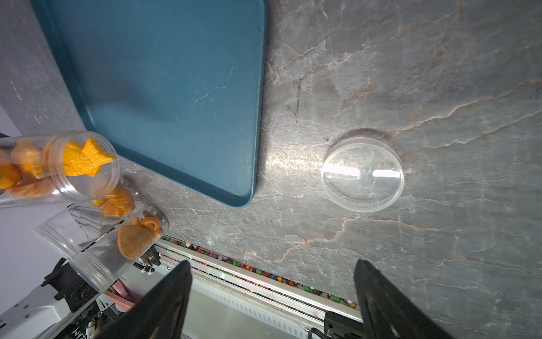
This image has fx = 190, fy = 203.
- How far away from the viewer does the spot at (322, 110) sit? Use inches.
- Somewhere near 6.3 inches.
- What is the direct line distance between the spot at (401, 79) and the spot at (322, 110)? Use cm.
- I get 5.7 centimetres.
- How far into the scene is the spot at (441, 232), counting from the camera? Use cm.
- Close to 16.6 centimetres.
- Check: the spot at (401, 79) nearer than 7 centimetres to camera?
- No
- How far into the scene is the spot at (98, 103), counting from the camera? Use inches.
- Roughly 11.1 inches.
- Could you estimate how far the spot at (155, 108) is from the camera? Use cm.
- Depth: 23.7 centimetres.
